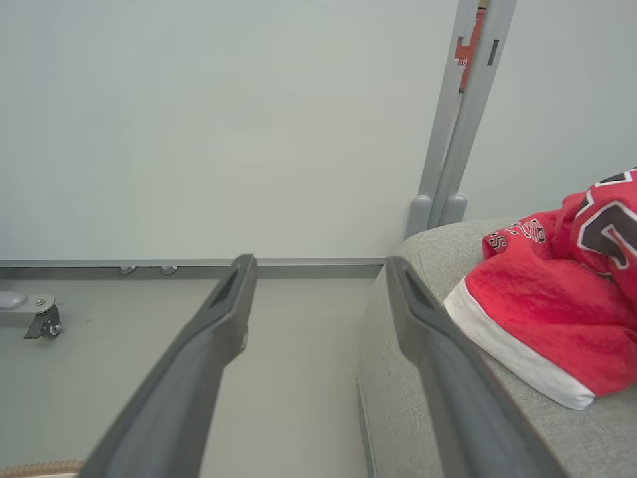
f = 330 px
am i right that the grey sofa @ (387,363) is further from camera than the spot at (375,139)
no
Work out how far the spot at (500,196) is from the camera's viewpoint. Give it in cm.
roughly 63.9cm
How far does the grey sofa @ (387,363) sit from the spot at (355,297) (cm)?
roughly 40.6cm
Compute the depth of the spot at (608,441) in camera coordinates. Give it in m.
roughly 0.177m
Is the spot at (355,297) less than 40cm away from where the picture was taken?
no
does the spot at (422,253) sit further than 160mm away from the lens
yes
